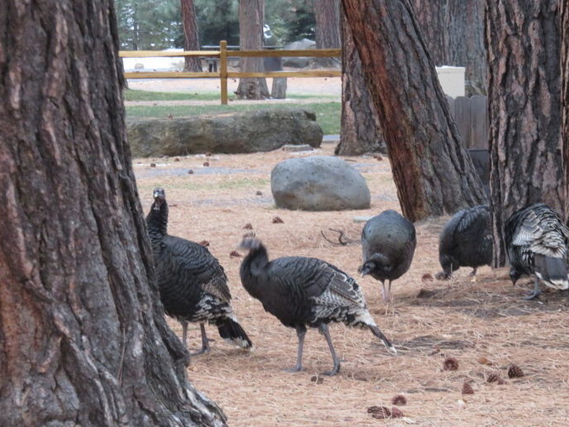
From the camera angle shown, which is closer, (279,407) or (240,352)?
(279,407)

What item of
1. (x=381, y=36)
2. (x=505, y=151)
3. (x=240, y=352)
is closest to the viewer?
(x=240, y=352)

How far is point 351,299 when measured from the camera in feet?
38.5

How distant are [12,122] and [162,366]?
1299 mm

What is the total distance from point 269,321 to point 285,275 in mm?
2887

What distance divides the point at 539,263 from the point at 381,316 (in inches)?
65.9

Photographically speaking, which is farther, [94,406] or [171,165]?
[171,165]

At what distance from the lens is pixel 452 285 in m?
16.4

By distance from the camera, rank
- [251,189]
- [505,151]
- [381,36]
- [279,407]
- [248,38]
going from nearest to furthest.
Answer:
1. [279,407]
2. [505,151]
3. [381,36]
4. [251,189]
5. [248,38]

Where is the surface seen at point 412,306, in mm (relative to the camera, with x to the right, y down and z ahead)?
(957, 689, 15148)

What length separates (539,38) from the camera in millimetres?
15147

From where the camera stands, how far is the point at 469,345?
1244 centimetres

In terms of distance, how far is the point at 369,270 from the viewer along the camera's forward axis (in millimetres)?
15448

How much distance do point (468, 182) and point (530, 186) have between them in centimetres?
590

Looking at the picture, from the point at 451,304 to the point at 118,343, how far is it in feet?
27.2

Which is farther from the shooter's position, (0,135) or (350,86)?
(350,86)

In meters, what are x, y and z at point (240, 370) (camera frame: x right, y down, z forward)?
(-0.26, 0.92, 11.89)

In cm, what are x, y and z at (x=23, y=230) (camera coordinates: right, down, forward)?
(-79, 5, 613)

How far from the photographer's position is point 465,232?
17174 millimetres

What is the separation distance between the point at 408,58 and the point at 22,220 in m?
14.7

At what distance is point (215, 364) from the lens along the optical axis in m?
12.3

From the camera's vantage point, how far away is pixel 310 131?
4087 cm

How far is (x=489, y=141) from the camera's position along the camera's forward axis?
15712mm
